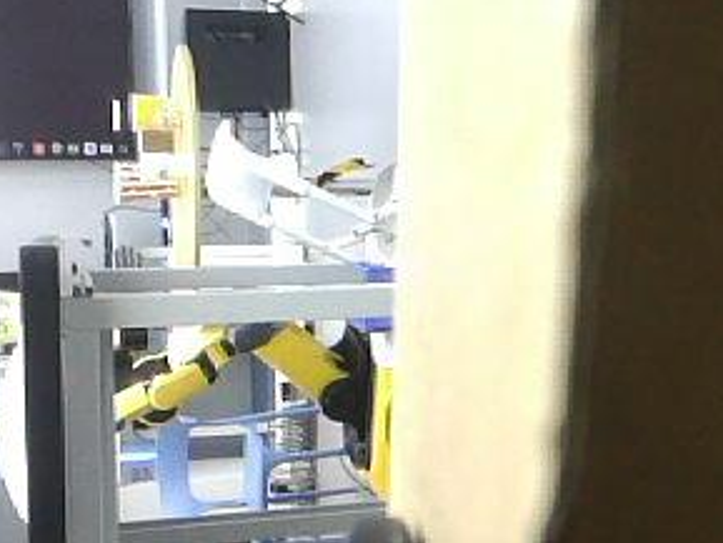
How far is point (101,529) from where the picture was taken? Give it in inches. Around 72.0in
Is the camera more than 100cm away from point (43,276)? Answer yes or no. Yes
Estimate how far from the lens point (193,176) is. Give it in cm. Around 341.0cm
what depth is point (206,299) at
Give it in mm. Around 1842mm
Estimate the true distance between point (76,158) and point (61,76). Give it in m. Around 0.403m
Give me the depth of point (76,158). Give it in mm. Around 6125mm
